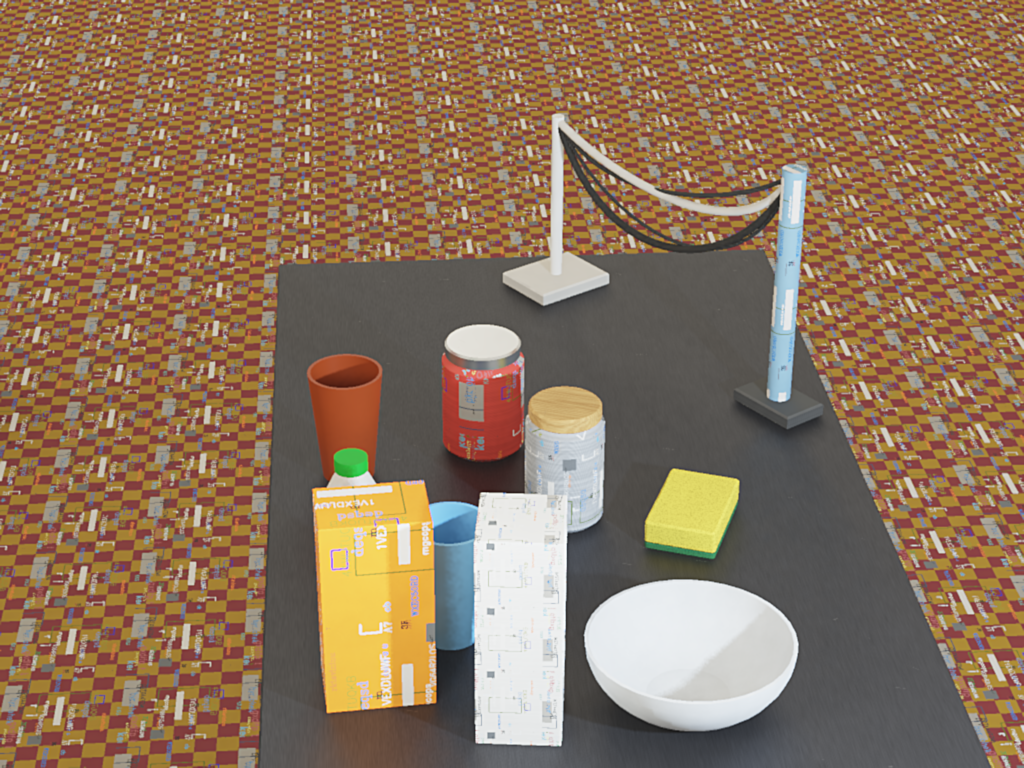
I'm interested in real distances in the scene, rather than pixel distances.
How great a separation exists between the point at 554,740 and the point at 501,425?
1.503ft

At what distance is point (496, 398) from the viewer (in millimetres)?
2080

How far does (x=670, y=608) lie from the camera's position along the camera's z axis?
1.828 meters

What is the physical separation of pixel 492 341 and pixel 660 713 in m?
0.528

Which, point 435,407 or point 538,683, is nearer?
point 538,683

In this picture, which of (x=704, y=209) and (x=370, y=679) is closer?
(x=370, y=679)

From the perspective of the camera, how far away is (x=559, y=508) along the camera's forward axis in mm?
1671

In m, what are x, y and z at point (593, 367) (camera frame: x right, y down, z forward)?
(0.089, -0.018, 2.297)

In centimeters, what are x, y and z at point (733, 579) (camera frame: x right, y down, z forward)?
(20.4, 18.0, 193.4)

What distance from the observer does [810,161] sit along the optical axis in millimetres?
4574

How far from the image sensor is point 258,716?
2.849m

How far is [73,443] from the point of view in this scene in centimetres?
349.5

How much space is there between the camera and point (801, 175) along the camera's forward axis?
6.825 feet

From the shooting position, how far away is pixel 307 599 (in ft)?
6.245

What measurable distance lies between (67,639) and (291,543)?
1126mm

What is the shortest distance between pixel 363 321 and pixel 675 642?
2.343 ft

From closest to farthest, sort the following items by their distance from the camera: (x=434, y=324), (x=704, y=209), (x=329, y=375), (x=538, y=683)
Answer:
(x=538, y=683) < (x=329, y=375) < (x=704, y=209) < (x=434, y=324)
